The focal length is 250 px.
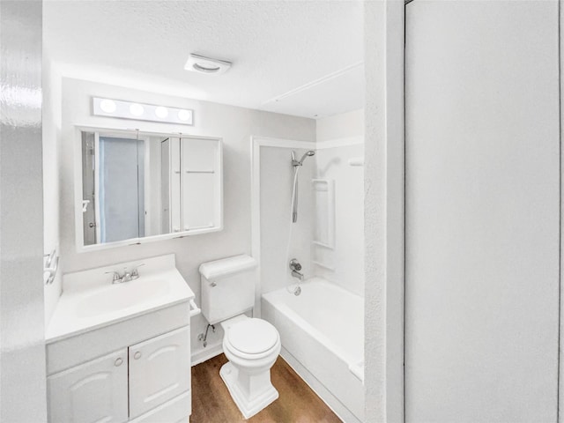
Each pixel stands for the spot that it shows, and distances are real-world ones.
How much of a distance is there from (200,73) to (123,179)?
2.89 ft

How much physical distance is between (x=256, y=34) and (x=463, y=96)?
38.6 inches

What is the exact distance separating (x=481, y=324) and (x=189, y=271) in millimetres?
1970

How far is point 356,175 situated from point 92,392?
7.85 feet

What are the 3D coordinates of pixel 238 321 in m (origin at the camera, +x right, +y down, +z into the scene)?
(-0.38, 0.94, 2.14)

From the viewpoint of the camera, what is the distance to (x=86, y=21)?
41.1 inches

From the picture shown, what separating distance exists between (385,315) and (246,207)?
182 cm

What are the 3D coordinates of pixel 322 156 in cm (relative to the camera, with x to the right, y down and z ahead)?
(44, -61, 275)

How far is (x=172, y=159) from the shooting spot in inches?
74.8

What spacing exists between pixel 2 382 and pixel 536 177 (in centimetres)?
76

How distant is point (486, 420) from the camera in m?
0.53

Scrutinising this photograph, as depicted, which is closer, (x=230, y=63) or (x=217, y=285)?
(x=230, y=63)

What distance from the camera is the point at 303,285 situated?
275cm

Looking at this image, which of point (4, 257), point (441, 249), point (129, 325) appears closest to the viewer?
point (4, 257)

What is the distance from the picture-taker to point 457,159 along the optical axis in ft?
1.82

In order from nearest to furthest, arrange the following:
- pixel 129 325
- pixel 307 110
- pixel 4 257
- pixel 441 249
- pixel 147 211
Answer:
pixel 4 257
pixel 441 249
pixel 129 325
pixel 147 211
pixel 307 110

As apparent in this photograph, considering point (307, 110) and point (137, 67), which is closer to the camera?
point (137, 67)

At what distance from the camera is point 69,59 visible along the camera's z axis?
1.36 meters

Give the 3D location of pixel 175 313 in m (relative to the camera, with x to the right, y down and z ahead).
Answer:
(-0.65, 0.62, 1.52)

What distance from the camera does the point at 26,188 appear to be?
0.84ft

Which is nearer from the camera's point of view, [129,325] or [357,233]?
[129,325]

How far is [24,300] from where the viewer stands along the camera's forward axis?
9.9 inches

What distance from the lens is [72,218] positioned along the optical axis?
1.58 metres
